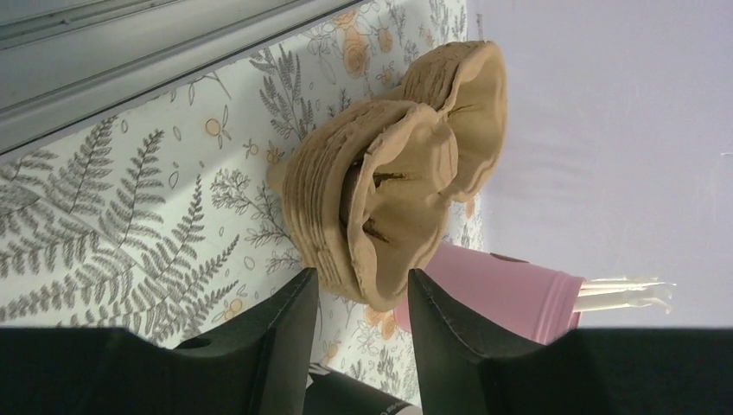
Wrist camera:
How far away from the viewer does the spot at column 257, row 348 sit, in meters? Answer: Approximately 0.063 m
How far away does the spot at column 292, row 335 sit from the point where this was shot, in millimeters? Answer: Approximately 93 mm
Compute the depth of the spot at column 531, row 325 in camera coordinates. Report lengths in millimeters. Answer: Approximately 302 mm
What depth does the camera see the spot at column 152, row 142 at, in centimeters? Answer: Approximately 17.0 cm
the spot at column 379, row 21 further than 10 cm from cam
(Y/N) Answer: Y
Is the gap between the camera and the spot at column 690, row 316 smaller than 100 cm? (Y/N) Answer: Y
